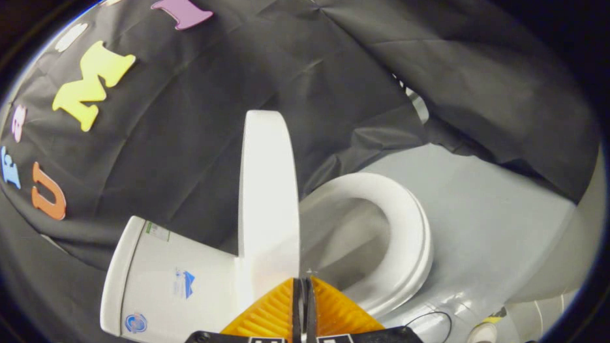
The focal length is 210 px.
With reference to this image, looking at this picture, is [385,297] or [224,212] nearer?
[385,297]

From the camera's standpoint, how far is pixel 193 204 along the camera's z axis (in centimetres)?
91.5

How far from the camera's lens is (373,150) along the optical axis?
1.052 meters

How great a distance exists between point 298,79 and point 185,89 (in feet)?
1.547

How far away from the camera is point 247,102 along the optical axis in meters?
0.818

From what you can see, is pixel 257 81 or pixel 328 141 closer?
pixel 257 81

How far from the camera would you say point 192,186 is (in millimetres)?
874

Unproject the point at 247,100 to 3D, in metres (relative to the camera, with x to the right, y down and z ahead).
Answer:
(-0.234, -0.346, 0.812)

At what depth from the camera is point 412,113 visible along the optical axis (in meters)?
0.929

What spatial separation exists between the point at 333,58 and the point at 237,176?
75.9 centimetres

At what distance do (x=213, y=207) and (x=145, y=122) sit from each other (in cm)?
58.9

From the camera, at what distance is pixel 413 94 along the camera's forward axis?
1186 millimetres

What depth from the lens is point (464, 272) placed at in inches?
17.34

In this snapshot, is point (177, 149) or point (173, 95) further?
point (177, 149)

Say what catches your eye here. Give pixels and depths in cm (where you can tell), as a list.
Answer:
- toilet lid [267,193]
- tank [168,284]: 31.1 cm
- open bowl [344,238]
- seat [410,232]: 29.0 cm

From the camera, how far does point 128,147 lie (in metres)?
0.625

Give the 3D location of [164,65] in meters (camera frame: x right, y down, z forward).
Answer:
(-0.514, -0.488, 0.553)

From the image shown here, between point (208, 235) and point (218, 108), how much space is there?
77.9cm
